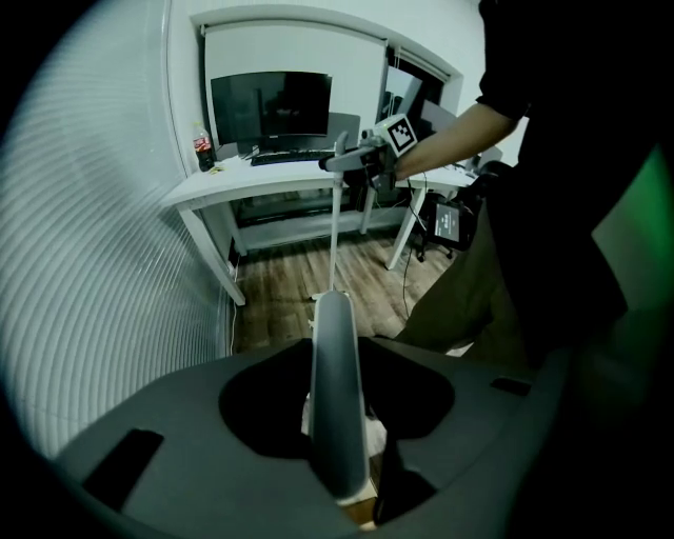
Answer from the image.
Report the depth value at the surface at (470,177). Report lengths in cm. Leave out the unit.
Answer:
110.9
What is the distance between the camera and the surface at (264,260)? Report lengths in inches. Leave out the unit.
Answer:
47.4
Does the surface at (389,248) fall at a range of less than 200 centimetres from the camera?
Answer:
yes
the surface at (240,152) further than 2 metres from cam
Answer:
no
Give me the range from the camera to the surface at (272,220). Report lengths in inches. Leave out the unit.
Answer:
58.1
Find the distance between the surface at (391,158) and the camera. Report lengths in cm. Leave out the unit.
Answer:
27.0
